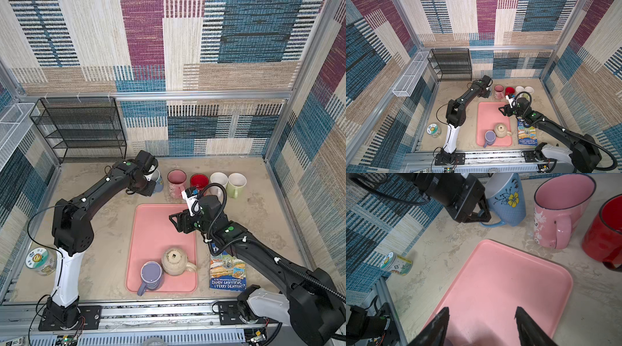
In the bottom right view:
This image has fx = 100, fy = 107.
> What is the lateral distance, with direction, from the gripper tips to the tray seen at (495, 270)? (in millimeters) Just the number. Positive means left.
-42
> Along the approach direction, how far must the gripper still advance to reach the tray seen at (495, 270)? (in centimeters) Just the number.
17.8
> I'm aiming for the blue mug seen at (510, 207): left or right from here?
right
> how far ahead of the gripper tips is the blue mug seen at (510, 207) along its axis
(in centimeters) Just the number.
17.0
